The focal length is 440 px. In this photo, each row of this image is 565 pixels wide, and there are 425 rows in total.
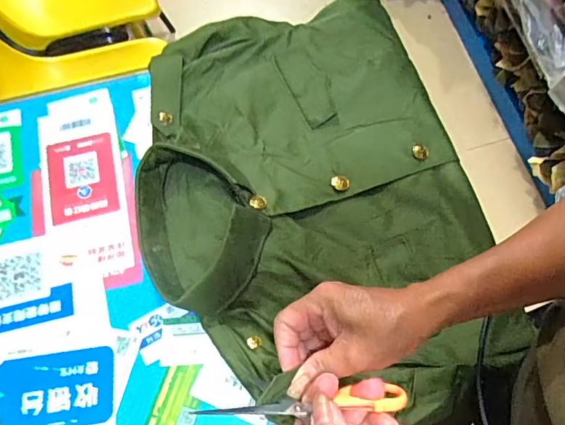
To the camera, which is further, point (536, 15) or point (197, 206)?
point (536, 15)

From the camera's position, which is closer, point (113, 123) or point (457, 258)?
point (457, 258)

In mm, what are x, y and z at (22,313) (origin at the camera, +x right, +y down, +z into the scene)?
(-294, 120, 541)

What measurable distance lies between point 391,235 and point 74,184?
0.409 m

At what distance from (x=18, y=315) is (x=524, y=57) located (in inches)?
57.79

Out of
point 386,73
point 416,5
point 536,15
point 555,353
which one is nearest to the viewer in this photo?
point 555,353

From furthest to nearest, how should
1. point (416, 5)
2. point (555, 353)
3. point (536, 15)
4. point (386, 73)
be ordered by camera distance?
point (416, 5)
point (536, 15)
point (386, 73)
point (555, 353)

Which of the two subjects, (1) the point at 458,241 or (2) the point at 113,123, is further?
(2) the point at 113,123

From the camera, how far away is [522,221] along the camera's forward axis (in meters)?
1.338

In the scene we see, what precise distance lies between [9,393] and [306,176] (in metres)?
0.411

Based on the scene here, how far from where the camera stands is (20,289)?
0.556m

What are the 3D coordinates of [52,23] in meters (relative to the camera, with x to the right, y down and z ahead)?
(-0.675, -0.556, 1.502)

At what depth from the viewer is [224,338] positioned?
476mm

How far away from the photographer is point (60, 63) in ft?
3.919

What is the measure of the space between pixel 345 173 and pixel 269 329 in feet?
0.707

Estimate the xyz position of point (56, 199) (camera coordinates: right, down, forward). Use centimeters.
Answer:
(-27.9, -1.2, 60.5)

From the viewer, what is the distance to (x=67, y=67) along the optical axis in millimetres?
1204

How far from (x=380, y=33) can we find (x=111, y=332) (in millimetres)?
526

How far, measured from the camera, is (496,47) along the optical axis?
1.423 metres

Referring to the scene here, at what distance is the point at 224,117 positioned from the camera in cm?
60.7

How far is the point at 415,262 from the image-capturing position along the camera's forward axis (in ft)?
1.635

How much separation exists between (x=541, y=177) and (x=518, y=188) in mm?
78

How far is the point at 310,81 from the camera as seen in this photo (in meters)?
0.619
